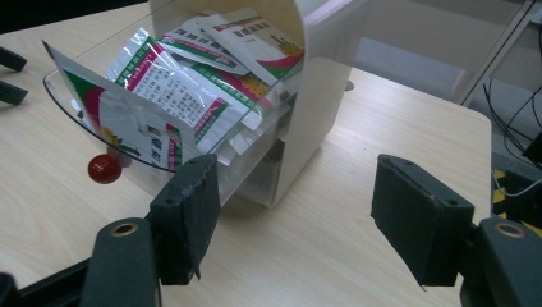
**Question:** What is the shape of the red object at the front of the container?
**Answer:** The red object is round, like a ball.

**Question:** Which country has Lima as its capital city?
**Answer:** Peru

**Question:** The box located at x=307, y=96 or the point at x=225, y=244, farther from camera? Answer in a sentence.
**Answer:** The point at x=225, y=244, it's more distant.

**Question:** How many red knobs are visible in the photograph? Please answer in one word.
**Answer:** One

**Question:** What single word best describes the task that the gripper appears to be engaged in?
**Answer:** Opening

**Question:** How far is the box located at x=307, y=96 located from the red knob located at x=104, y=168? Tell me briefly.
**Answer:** Looks like 5 in.

